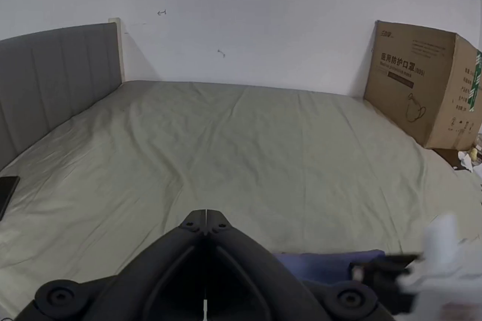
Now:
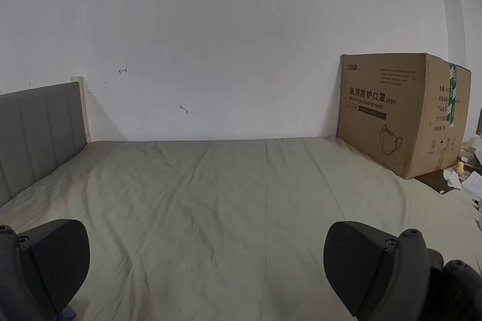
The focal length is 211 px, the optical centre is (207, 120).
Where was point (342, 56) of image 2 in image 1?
[377, 22]
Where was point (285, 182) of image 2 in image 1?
[317, 127]
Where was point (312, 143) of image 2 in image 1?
[341, 99]
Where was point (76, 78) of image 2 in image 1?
[113, 19]
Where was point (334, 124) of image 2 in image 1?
[363, 85]
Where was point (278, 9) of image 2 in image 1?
out of view
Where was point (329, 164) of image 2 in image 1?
[356, 120]
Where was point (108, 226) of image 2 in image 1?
[155, 151]
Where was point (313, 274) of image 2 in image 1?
[345, 205]
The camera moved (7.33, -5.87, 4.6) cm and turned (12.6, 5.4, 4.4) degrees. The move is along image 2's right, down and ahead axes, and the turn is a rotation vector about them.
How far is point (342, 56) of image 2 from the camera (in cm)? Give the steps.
In image 1: (377, 22)
Lens distortion: too large to triangulate
Depth by eye ≈ 105.9 cm
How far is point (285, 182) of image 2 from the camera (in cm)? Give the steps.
In image 1: (317, 127)
Lens distortion: too large to triangulate
Depth by eye ≈ 67.3 cm
